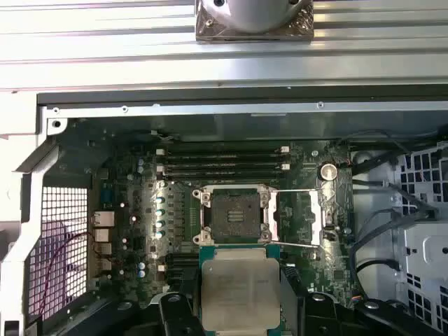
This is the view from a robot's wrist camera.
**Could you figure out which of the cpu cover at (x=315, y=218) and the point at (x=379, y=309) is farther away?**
cpu cover at (x=315, y=218)

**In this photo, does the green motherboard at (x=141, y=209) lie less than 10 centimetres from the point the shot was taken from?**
no

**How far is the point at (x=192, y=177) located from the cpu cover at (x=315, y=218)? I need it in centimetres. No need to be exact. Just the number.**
16

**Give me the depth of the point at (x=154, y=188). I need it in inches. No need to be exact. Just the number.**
13

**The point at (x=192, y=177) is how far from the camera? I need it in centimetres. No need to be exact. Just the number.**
34

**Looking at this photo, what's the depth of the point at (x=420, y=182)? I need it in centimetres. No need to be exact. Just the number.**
31

